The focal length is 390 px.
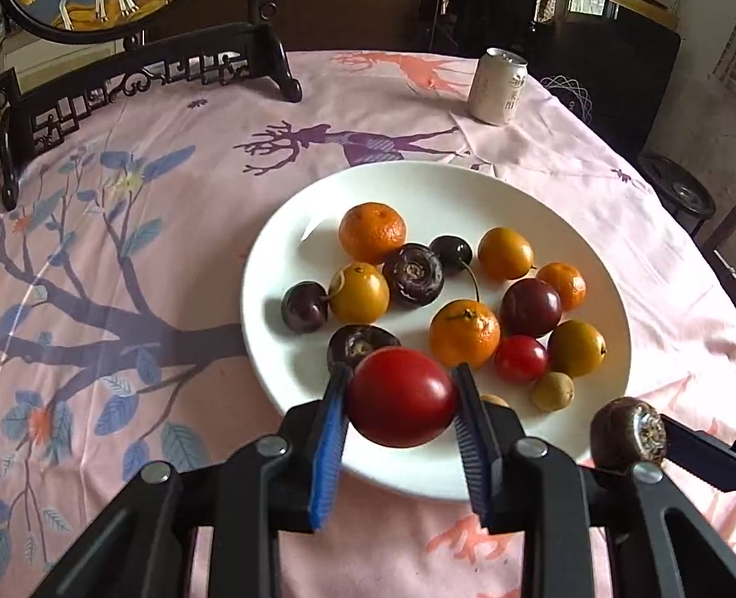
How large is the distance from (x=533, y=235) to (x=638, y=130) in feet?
4.50

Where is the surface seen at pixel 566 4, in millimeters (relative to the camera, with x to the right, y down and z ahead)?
(590, -893, 824)

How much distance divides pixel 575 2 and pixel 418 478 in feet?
4.35

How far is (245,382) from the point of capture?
0.22 m

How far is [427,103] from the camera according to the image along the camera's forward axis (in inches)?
17.94

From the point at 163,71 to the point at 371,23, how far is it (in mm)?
788

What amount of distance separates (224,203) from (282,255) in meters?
0.09

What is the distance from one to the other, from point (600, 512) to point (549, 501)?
0.02 meters

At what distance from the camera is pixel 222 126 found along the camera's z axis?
377 millimetres

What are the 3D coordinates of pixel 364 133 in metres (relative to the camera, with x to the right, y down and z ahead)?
(-0.006, -0.174, 0.388)

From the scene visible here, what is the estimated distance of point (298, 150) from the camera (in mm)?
356

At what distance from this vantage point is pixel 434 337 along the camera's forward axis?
0.22m

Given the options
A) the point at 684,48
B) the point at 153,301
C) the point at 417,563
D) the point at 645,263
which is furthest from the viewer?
the point at 684,48

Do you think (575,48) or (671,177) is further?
(671,177)

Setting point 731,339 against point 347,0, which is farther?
point 347,0

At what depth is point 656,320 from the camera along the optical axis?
10.51 inches

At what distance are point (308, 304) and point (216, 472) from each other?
0.14 metres

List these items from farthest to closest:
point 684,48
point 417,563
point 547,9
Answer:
point 684,48
point 547,9
point 417,563

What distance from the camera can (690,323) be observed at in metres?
0.27

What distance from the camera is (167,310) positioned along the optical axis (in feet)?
0.79

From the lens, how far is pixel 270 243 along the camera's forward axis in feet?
0.80

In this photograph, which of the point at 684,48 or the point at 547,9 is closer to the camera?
the point at 547,9

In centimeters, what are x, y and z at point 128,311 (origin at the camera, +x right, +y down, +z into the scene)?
(-16.7, 1.1, 23.7)
